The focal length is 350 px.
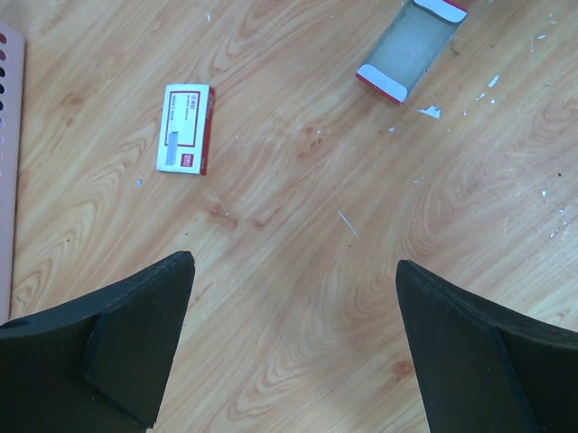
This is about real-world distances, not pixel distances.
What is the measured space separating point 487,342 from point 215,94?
261mm

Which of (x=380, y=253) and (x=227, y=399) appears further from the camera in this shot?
(x=227, y=399)

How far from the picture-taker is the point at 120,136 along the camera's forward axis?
300 millimetres

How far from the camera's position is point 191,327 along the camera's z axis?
27.5 cm

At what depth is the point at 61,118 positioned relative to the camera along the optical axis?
1.041ft

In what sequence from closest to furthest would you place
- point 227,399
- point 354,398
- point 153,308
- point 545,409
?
point 545,409, point 153,308, point 354,398, point 227,399

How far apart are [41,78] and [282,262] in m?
0.287

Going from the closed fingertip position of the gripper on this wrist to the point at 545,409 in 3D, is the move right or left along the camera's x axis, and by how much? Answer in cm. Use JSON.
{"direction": "right", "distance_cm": 4.5}

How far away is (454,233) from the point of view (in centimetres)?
23.0

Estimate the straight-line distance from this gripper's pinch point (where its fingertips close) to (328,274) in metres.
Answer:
0.106

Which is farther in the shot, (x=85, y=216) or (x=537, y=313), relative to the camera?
(x=85, y=216)

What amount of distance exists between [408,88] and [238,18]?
0.478 ft

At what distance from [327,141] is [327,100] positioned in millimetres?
30

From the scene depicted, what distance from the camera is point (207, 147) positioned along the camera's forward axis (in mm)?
275

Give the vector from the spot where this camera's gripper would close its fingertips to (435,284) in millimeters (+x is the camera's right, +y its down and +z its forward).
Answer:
(45, 2, -40)

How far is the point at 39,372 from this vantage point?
0.203ft

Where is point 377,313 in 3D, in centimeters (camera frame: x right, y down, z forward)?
(5.7, 6.4, 24.0)

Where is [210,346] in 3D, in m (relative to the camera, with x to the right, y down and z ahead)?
(-0.064, 0.098, 0.270)

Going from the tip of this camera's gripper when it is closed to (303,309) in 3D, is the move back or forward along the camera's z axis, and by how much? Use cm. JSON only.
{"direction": "forward", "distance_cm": 10.4}

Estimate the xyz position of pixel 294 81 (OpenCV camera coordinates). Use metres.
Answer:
(0.000, -0.103, 0.263)

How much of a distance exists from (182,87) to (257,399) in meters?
0.242

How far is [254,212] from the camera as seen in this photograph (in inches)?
10.49

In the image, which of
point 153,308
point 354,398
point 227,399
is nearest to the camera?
point 153,308

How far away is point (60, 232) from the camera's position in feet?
1.022

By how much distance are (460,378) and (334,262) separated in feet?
0.529

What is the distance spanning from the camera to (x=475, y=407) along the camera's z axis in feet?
0.267

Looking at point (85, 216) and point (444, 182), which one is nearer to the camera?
point (444, 182)
